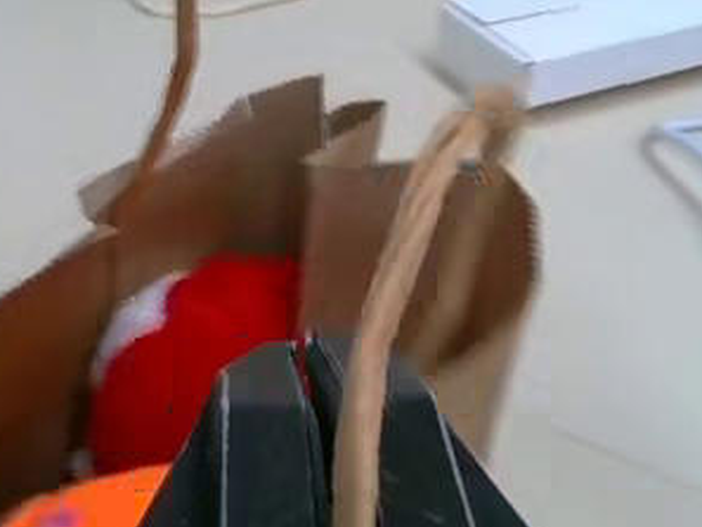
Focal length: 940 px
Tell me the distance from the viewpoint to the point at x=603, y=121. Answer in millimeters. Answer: 529 mm.
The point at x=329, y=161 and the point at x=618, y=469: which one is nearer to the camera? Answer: The point at x=329, y=161.
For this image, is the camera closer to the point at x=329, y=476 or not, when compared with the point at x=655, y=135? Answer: Yes.
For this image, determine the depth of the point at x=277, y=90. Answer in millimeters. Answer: 281 mm.
